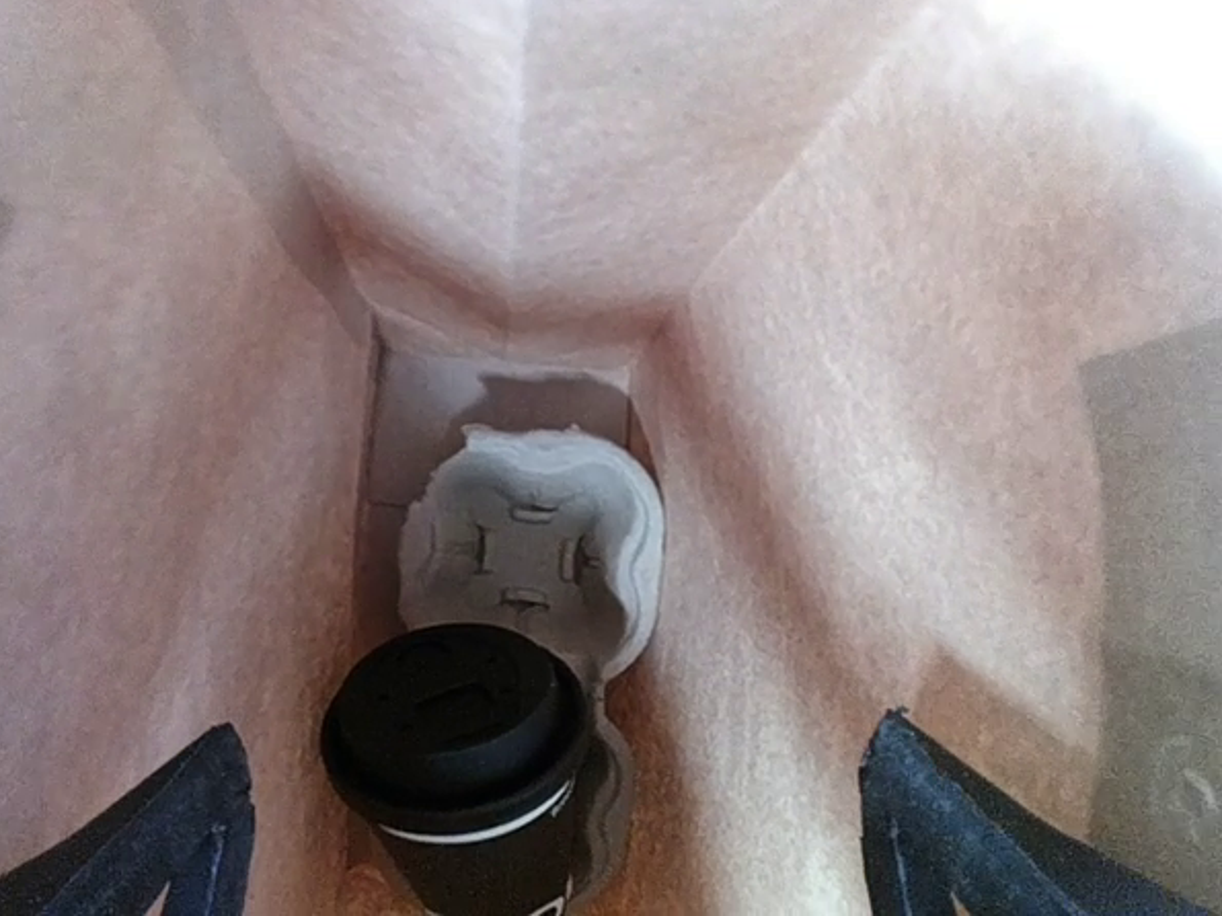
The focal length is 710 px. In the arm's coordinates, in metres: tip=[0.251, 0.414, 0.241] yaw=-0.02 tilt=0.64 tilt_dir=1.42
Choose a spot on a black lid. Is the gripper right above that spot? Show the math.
Black lid: at (459, 726)
Spot straight below the gripper: (515, 649)
Offset right in the image ≈ -0.018 m
Offset up in the image ≈ -0.020 m
Image right, in the arm's axes = (cos(yaw), sin(yaw)) = (cos(-0.02), sin(-0.02)) = (1.000, -0.020)
Image up, in the arm's axes = (-sin(yaw), cos(yaw)) = (0.020, 1.000)
Move = offset right · image right + offset up · image up = -0.018 · (1.000, -0.020) + (-0.020) · (0.020, 1.000) = (-0.018, -0.020) m
Target = tip + move = (0.251, 0.414) + (-0.018, -0.020) = (0.233, 0.394) m
Length of the move = √((-0.018)² + (-0.020)²) = 0.027 m
Lined up (within 0.02 m)? 0.027 ≥ 0.02, so no
